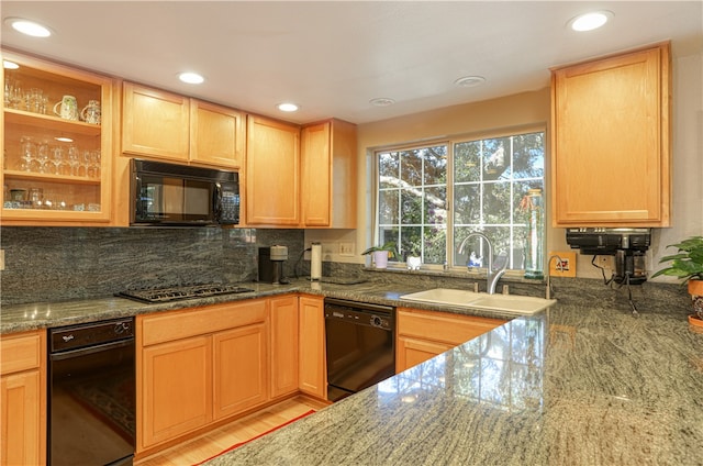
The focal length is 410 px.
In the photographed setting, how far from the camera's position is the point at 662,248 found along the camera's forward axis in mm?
2234

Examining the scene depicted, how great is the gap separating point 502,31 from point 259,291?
213 centimetres

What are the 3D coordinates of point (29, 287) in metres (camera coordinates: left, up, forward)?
(1.85, -0.31, 2.37)

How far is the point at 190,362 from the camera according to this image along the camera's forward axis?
8.21 feet

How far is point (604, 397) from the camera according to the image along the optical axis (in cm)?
104

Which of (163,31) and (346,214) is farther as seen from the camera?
(346,214)

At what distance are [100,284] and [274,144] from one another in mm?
1610

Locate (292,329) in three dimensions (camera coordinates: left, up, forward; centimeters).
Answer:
(44, -72, 307)

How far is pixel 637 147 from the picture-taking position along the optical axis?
2.06 meters

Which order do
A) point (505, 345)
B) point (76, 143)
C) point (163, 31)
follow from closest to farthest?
1. point (505, 345)
2. point (163, 31)
3. point (76, 143)

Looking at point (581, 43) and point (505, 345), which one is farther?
point (581, 43)

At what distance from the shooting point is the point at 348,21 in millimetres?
1808

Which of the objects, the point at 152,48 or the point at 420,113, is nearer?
the point at 152,48

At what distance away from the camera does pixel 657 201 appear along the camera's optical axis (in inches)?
79.3

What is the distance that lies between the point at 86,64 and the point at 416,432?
255cm

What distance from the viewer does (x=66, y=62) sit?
7.43ft

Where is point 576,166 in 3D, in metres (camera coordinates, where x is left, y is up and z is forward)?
(-1.22, 0.36, 2.23)

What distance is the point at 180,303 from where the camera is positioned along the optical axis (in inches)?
95.5

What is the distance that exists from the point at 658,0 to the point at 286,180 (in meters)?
2.60

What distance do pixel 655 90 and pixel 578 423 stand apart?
6.10ft

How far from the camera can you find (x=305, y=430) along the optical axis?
0.85 metres

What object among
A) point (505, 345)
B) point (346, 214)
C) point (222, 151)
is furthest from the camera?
point (346, 214)

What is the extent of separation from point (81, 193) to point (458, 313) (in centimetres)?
233
